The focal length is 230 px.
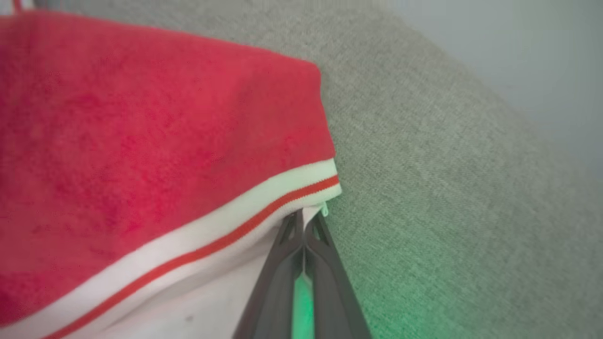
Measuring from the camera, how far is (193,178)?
8.8 centimetres

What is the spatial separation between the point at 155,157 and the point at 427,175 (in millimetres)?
114

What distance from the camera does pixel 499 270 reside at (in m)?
0.101

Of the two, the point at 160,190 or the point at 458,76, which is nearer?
the point at 160,190

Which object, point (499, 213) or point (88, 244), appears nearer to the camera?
point (88, 244)

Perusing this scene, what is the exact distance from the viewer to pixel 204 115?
92 mm

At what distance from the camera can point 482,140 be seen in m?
0.110

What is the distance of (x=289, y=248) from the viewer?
0.075 meters

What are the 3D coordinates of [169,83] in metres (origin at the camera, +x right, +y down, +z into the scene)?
(-0.054, -0.035, 0.095)

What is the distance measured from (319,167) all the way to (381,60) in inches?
2.46

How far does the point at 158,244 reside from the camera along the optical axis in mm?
84

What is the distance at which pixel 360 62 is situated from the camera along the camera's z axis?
0.360 ft

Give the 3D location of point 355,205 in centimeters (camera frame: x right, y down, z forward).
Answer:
(2.4, 1.6, 9.9)

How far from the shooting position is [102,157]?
0.087m

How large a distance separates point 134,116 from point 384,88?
0.108m

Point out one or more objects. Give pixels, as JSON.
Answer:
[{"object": "red-and-white stripe band", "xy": [235, 226]}]

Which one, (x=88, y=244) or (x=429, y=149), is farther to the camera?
(x=429, y=149)
